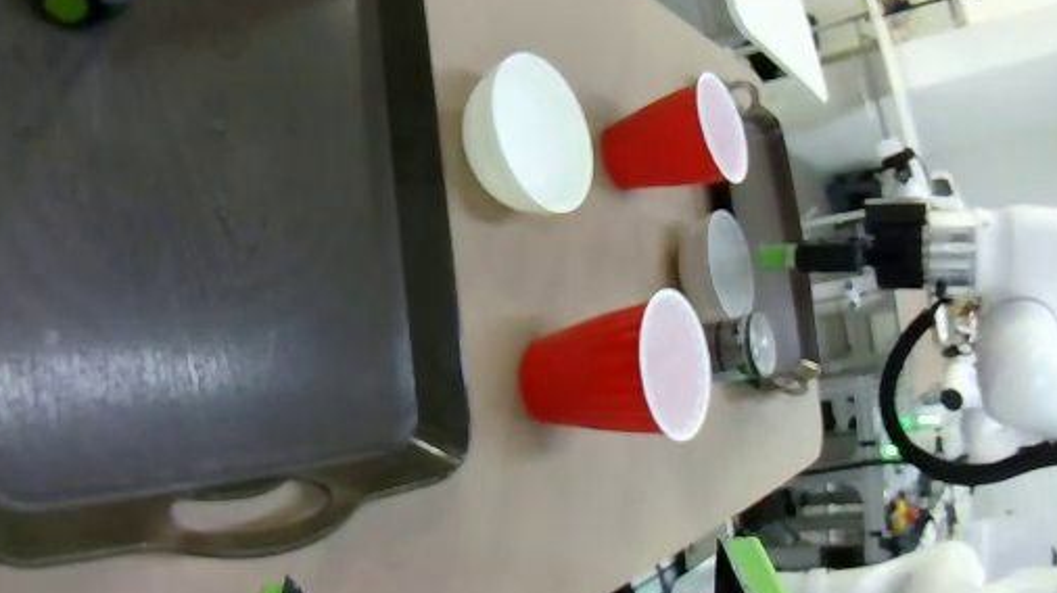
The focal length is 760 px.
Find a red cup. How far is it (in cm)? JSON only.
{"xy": [631, 368], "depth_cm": 45.1}
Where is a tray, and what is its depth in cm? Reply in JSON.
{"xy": [199, 289], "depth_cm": 33.7}
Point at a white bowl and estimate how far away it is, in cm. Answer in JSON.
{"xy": [525, 126], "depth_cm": 49.0}
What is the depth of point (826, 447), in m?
2.21
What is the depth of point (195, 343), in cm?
33.1
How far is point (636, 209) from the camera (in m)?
0.70
